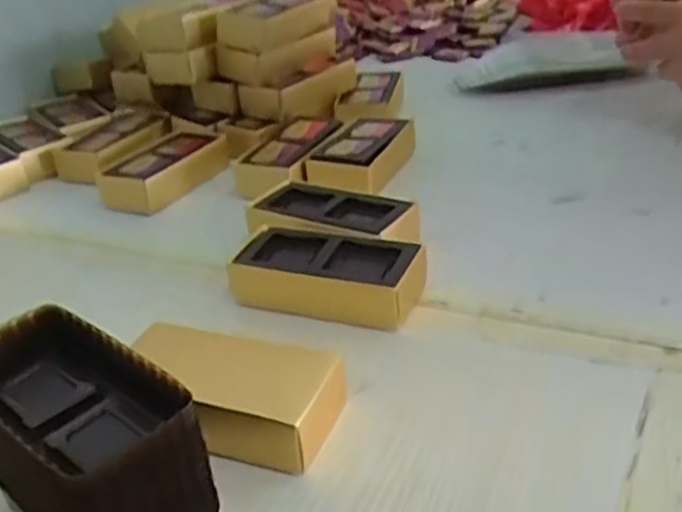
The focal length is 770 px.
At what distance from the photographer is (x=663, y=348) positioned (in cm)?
42.3

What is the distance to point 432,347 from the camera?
0.44m

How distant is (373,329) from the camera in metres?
0.46

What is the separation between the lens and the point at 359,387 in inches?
16.25

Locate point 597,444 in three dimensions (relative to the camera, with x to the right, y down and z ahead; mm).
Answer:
(121, 89, 366)

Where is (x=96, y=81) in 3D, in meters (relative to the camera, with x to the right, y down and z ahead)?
(-0.275, -0.196, 0.863)

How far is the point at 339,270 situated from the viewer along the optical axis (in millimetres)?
513

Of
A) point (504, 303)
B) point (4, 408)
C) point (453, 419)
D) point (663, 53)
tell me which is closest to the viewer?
point (4, 408)

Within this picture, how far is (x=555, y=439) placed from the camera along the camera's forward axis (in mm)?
368

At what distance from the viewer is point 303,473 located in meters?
0.36

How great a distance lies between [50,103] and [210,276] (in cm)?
44.9

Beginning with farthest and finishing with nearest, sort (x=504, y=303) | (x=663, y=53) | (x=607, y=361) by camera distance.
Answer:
(x=663, y=53) > (x=504, y=303) > (x=607, y=361)

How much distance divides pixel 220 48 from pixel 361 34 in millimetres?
383

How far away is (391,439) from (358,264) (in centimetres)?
15.3

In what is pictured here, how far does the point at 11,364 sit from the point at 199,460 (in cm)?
10.2

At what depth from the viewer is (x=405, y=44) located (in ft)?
3.45

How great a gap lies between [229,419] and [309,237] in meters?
0.17

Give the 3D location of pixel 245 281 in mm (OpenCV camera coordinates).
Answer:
(-60, 16, 483)

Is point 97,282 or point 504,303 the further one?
point 97,282

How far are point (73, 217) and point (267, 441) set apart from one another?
35.2 centimetres

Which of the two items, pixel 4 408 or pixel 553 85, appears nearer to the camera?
pixel 4 408

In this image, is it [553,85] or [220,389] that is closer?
[220,389]

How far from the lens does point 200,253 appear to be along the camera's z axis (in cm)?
55.6
